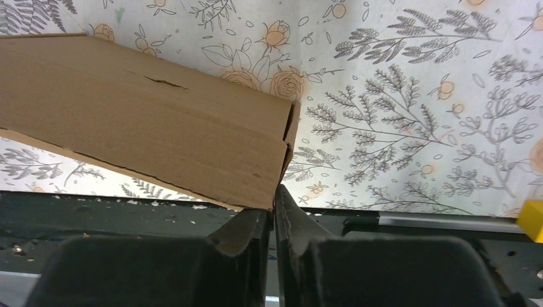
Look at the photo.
> Relative to the gripper in the camera image, which side does the small yellow block at pixel column 530, row 217 leave unoccupied, left or right?
left
> Is the horizontal gap from the floral cloth at pixel column 412, row 75 to the right edge bigger than half the image width?
no
> Is the box at pixel column 104, row 105 most distant from the right or left edge of the photo?
right
